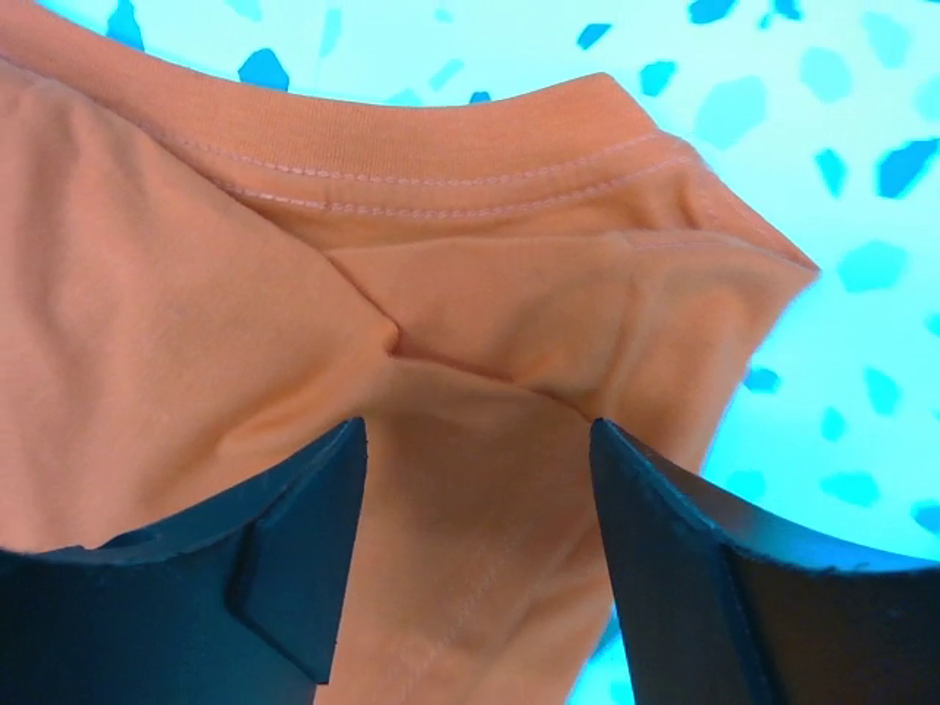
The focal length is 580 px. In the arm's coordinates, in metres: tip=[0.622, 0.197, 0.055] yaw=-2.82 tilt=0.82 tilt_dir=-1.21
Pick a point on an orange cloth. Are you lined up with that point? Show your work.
Orange cloth: pixel (243, 268)
Going straight down, the gripper lands at: (477, 426)
Offset right in the image ≈ -0.061 m
Offset up in the image ≈ 0.042 m
Image right, in the arm's axes = (cos(yaw), sin(yaw)) = (cos(-2.82), sin(-2.82)) = (-0.949, -0.316)
Image up, in the arm's axes = (-sin(yaw), cos(yaw)) = (0.316, -0.949)
Move = offset right × image right + offset up × image up = -0.061 × (-0.949, -0.316) + 0.042 × (0.316, -0.949) = (0.071, -0.021) m
Goal = tip + move = (0.622, 0.197) + (0.071, -0.021) = (0.693, 0.176) m
Distance to move = √(0.071² + (-0.021)²) = 0.074 m
Lined up (within 0.02 m)? 0.074 ≥ 0.02, so no
